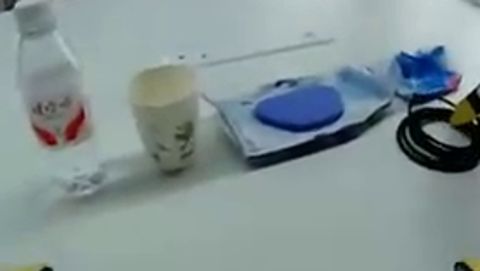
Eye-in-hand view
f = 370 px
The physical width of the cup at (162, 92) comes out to 5.4 cm.
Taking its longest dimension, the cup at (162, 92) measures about 10.0 cm.
